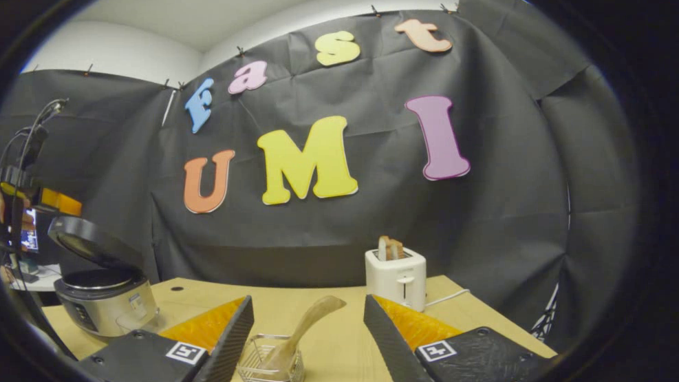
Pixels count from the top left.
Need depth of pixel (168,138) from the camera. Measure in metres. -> 1.072
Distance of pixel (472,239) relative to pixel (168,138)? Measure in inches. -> 63.9
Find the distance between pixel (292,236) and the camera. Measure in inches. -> 28.5
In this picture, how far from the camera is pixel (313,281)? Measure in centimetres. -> 70.6
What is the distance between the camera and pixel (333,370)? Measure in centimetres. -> 25.8
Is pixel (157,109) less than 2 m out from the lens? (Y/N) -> Y.
